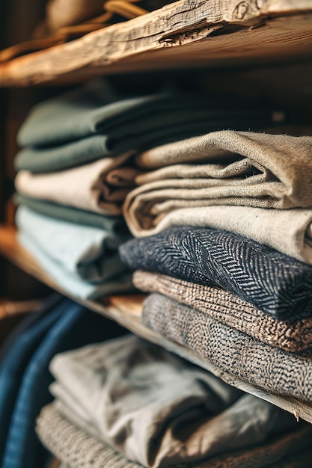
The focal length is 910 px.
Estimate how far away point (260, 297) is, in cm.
91.0
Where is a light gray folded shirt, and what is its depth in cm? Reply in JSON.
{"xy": [158, 404], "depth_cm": 110.1}
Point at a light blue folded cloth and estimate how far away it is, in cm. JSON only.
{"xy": [74, 255], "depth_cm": 124.9}
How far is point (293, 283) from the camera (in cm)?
88.0
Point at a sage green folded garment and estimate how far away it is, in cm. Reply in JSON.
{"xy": [120, 124], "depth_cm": 118.7}
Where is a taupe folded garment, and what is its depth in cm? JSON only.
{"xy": [82, 185], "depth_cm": 123.0}
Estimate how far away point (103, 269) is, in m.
1.24
